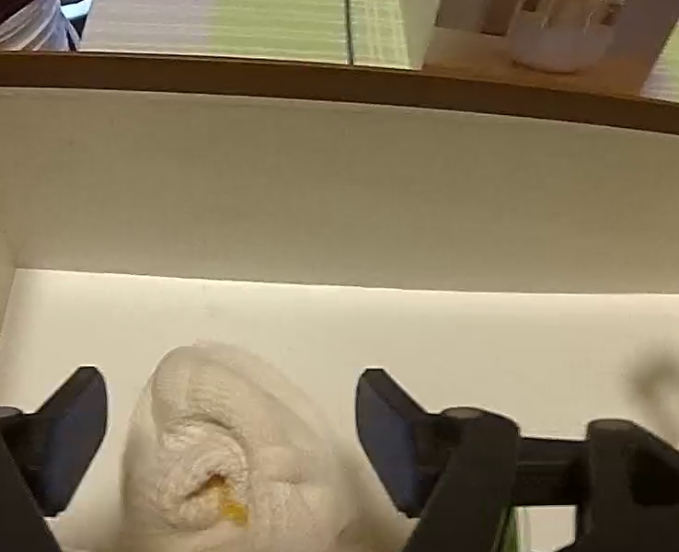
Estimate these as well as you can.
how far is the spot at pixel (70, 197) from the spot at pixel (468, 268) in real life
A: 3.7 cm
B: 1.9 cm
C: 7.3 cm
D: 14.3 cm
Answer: D
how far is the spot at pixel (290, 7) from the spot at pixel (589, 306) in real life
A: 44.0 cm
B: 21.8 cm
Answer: B
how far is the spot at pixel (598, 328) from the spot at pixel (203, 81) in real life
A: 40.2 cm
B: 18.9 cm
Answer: B
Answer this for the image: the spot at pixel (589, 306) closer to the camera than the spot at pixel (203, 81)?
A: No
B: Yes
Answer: A
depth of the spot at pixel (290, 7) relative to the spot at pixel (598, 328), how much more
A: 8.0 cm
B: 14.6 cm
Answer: A
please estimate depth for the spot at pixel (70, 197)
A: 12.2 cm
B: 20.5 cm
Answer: B
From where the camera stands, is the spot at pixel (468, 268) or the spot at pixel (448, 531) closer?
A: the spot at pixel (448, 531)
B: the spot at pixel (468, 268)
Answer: A
